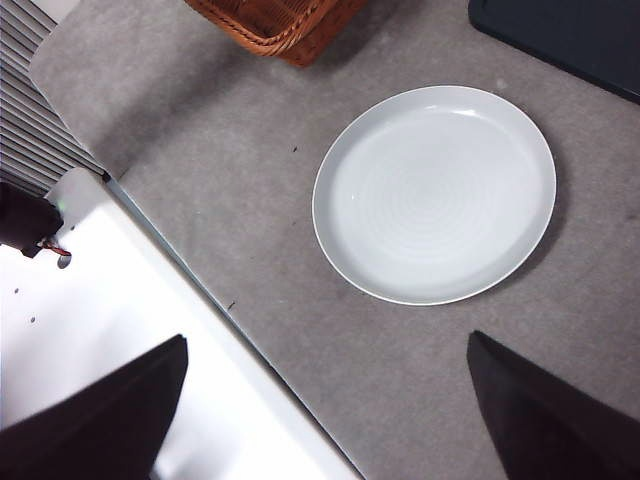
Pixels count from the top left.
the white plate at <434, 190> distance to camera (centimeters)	36.3
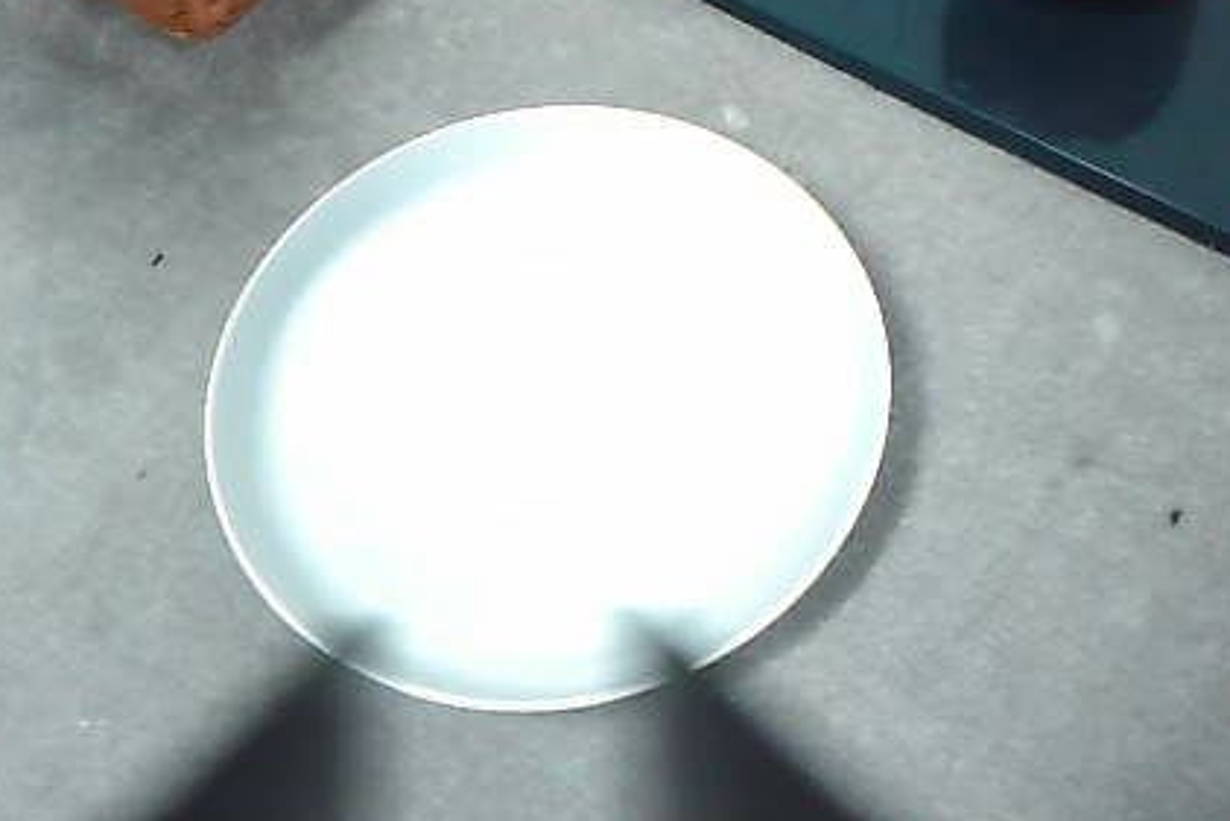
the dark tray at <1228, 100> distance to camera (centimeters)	37.9
